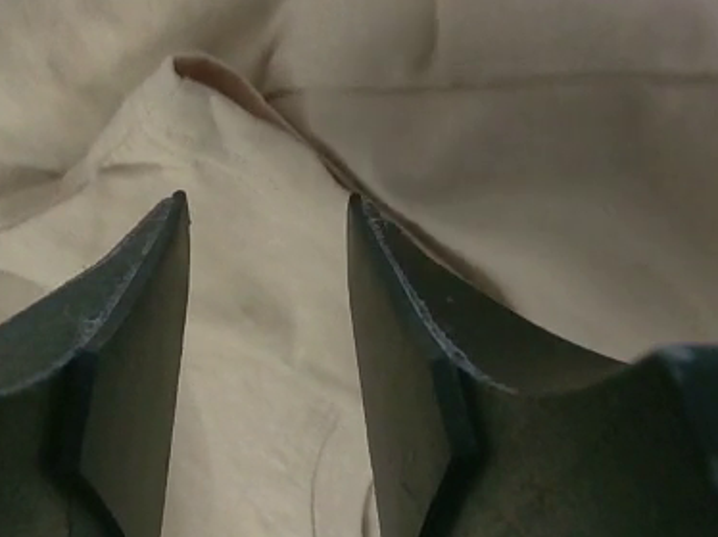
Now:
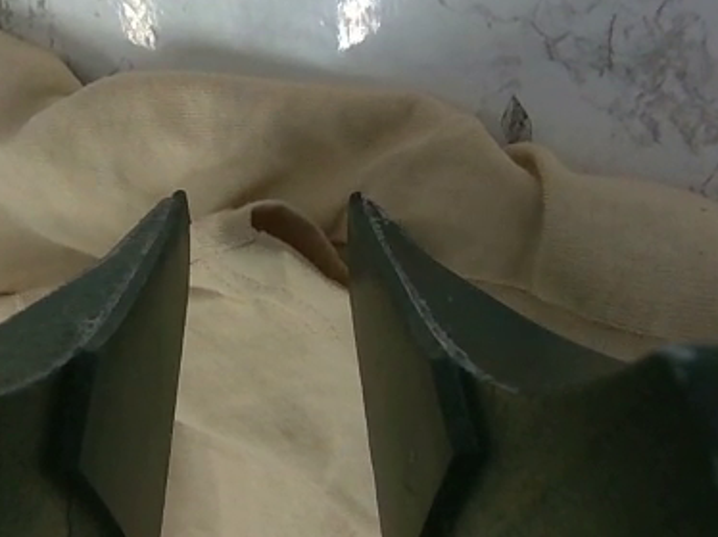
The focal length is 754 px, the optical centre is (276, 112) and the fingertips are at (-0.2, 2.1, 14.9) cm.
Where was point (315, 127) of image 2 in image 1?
out of view
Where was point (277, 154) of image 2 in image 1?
[199, 19]
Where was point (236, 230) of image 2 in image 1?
[161, 83]
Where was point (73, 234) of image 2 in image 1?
[23, 150]
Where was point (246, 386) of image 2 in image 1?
[201, 267]
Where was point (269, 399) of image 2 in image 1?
[226, 278]
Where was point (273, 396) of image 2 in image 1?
[229, 273]
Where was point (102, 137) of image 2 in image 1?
[32, 30]
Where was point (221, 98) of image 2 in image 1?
out of view
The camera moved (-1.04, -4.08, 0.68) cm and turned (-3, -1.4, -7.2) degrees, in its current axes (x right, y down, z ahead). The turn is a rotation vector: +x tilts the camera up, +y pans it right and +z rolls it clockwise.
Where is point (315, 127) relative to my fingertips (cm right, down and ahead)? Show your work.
Same point in image 1: out of view, so can't triangulate
Estimated depth ≈ 15.9 cm
Right of the camera = (x - centre x) * depth / focal length = (315 - 276) * 15.9 / 754 = 0.8 cm
Down from the camera = (y - centre y) * depth / focal length = (127 - 112) * 15.9 / 754 = 0.3 cm
Offset = (right, down, depth) - fingertips = (0.8, 0.3, 15.9) - (-0.2, 2.1, 14.9) = (1.0, -1.8, 1.0) cm
If I closed now, would that point be between the fingertips? no
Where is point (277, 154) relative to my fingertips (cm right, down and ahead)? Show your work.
Same point in image 1: (199, 19)
Lens distortion: small
Corrected for the turn = (199, 19) rotated by (3, 1.4, 7.2) degrees = (232, -29)
Shift in y = -29 - 154 = -183 px
Pixels from centre = -29 - 112 = -141 px
Depth = (focal length * move down - pixels from centre * move ahead) / shift = (754 * (-4.08) - (-141) * 0.68) / (-183) = (-3076.32 - (-95.88)) / (-183) = -2980.44 / (-183) = 16.3 cm
Right of the camera = (x - centre x) * depth / focal length = (277 - 276) * 16.3 / 754 = 0.0 cm
Down from the camera = (y - centre y) * depth / focal length = (154 - 112) * 16.3 / 754 = 0.9 cm
Offset = (right, down, depth) - fingertips = (0.0, 0.9, 16.3) - (-0.2, 2.1, 14.9) = (0.2, -1.2, 1.4) cm
If I closed now, would that point be between the fingertips? no
